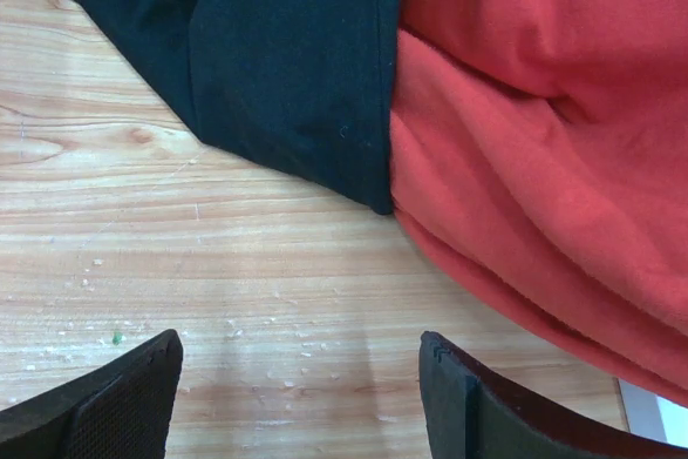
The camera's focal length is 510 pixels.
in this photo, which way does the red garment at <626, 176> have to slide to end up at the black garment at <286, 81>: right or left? left
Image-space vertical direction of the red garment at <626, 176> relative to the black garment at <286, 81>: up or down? down
